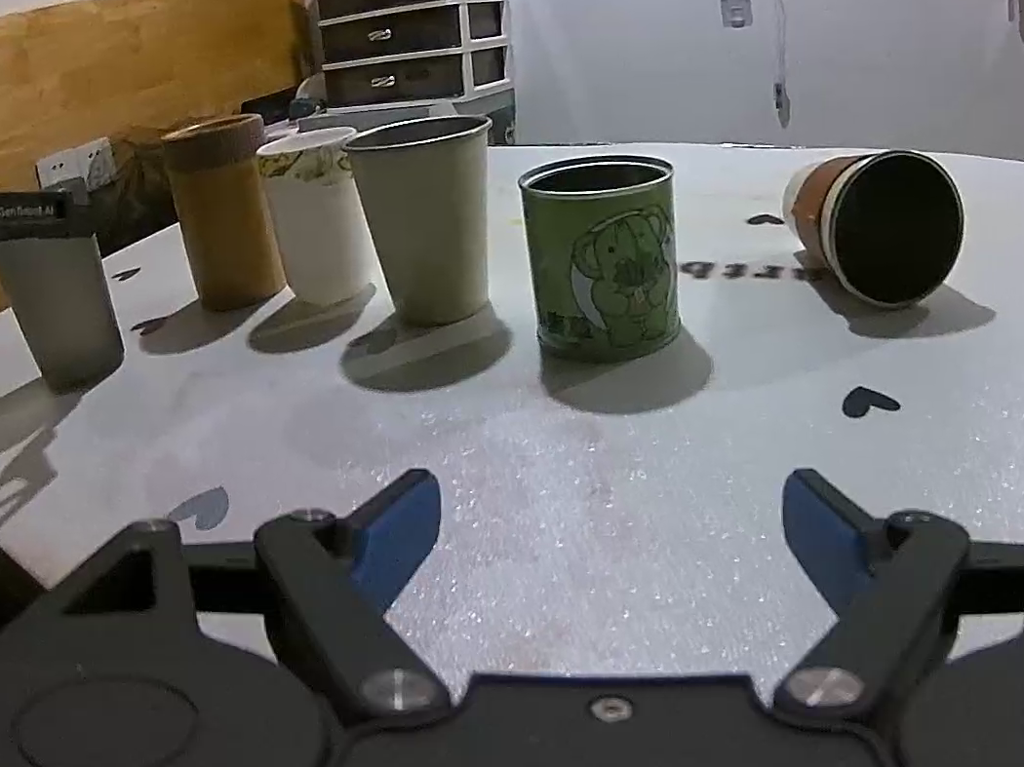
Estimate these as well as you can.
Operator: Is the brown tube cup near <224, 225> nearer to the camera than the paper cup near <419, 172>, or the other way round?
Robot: the paper cup
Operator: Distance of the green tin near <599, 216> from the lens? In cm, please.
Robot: 31.0 cm
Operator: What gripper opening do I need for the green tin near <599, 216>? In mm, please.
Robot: 66 mm
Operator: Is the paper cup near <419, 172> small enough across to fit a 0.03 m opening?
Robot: no
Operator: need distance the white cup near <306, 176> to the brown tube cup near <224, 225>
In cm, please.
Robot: 8.2 cm
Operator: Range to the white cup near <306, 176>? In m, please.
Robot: 0.382 m
